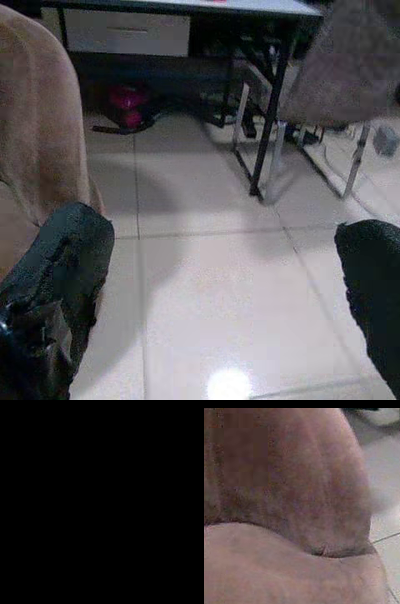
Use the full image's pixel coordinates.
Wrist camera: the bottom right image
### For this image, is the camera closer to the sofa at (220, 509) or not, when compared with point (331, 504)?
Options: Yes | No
No

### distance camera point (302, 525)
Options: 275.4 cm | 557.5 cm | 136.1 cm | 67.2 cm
67.2 cm

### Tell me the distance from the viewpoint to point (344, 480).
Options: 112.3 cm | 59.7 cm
59.7 cm

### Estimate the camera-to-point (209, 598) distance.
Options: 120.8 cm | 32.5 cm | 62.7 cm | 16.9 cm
62.7 cm

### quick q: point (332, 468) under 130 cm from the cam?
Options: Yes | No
Yes

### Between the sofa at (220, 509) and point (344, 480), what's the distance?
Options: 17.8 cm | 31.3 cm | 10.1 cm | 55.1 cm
31.3 cm

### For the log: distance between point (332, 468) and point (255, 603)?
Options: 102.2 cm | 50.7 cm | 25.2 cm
25.2 cm

